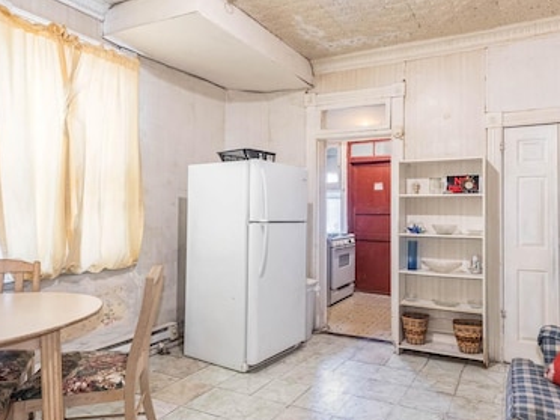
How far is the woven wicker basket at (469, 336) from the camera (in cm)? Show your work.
Edges: (467, 318), (467, 354)
True size ≈ 30.5 cm
Size in pixels = 354 - 318 = 36 px
Focal length ≈ 400 px
Depth = focal length · true size / size in pixels = 400 · 30.5 / 36 = 338.9 cm
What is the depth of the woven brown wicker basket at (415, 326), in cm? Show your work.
Edges: (415, 312), (415, 345)
True size ≈ 30.3 cm
Size in pixels = 345 - 312 = 33 px
Depth = focal length · true size / size in pixels = 400 · 30.3 / 33 = 367.3 cm
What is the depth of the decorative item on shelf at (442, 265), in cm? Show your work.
Edges: (422, 264), (462, 267)
True size ≈ 36.8 cm
Size in pixels = √((462 - 422)² + (267 - 264)²) = 40 px
Depth = focal length · true size / size in pixels = 400 · 36.8 / 40 = 368.0 cm
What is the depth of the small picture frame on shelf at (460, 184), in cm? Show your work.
Edges: (446, 185), (479, 183)
True size ≈ 29.5 cm
Size in pixels = √((479 - 446)² + (185 - 183)²) = 33 px
Depth = focal length · true size / size in pixels = 400 · 29.5 / 33 = 357.6 cm
